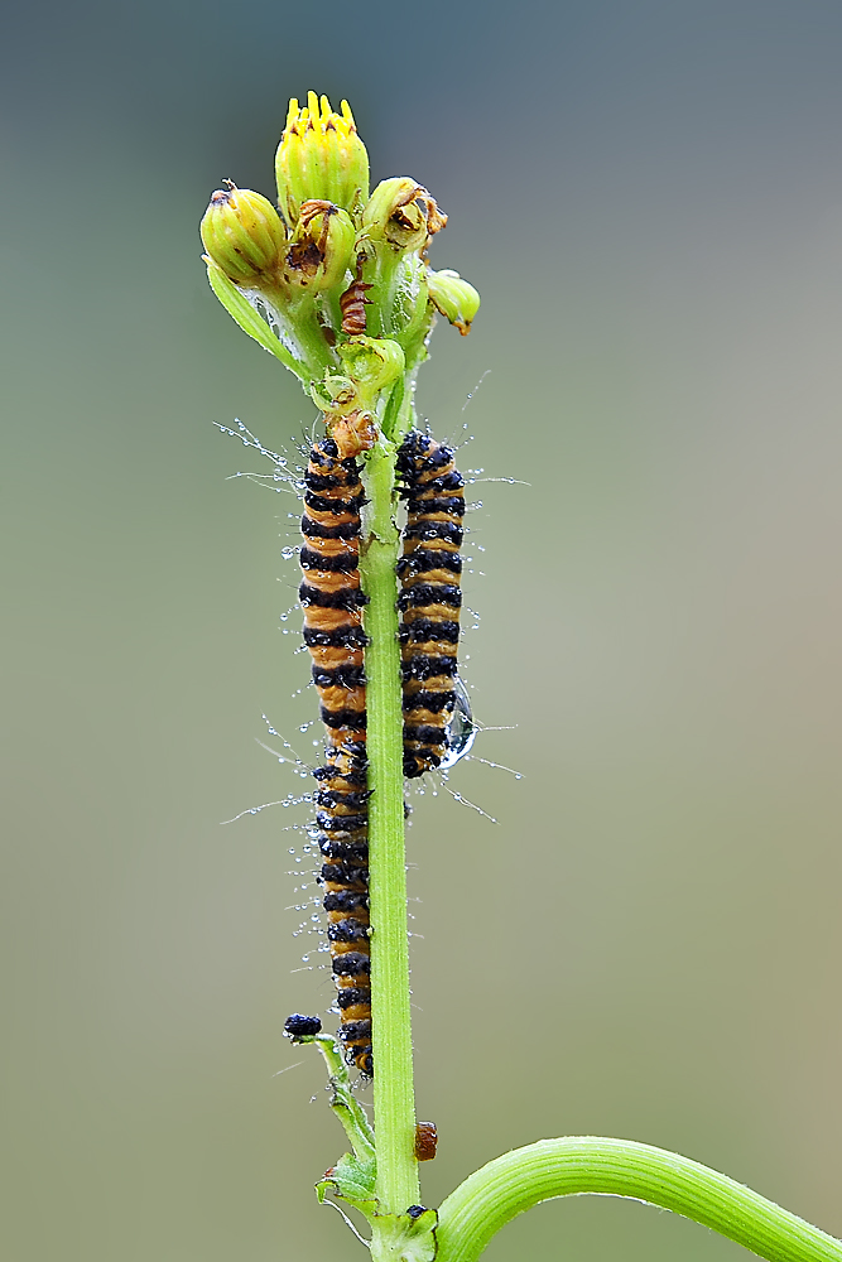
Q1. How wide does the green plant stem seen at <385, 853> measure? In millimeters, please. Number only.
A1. 2

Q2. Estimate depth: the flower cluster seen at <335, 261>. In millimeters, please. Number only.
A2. 115

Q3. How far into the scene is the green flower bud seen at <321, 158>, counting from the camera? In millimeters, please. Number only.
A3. 116

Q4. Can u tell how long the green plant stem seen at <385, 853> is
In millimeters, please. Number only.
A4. 47

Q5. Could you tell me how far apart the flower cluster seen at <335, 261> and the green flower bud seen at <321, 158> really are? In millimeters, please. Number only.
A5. 7

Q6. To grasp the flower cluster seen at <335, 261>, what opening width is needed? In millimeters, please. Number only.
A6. 19

